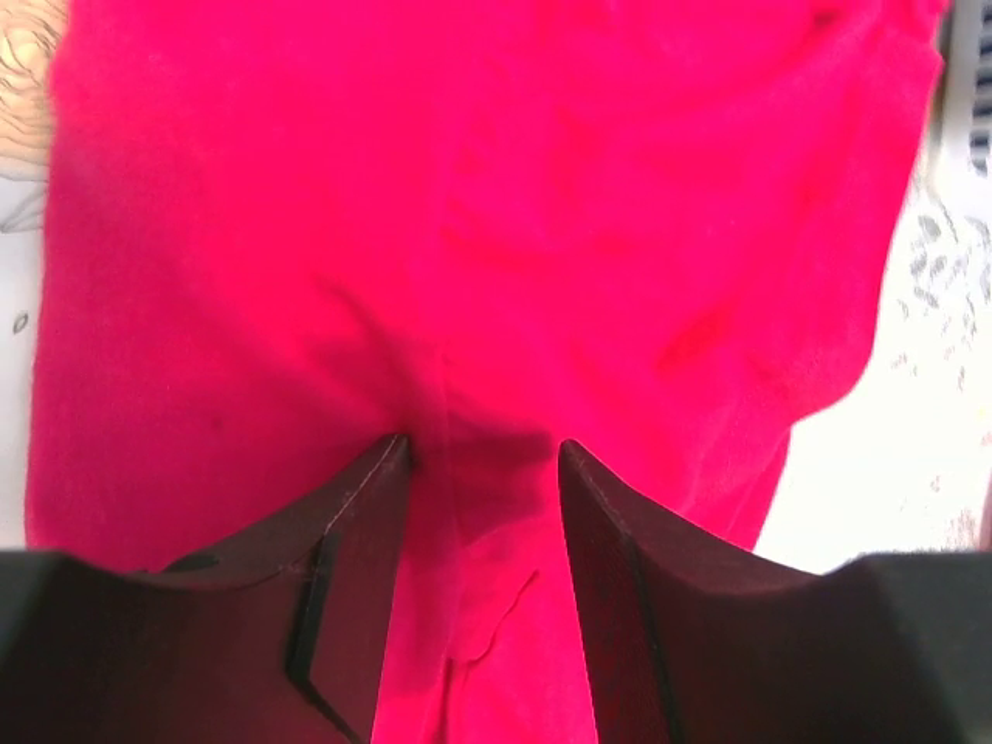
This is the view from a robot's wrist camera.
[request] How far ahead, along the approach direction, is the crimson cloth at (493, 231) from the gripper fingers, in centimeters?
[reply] 4.0 cm ahead.
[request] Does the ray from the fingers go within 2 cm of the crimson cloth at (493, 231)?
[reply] No.
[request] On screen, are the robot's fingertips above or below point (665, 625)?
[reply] In the picture, the robot's fingertips are above point (665, 625).
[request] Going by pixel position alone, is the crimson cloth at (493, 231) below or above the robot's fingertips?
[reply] In the photo, the crimson cloth at (493, 231) is above the robot's fingertips.
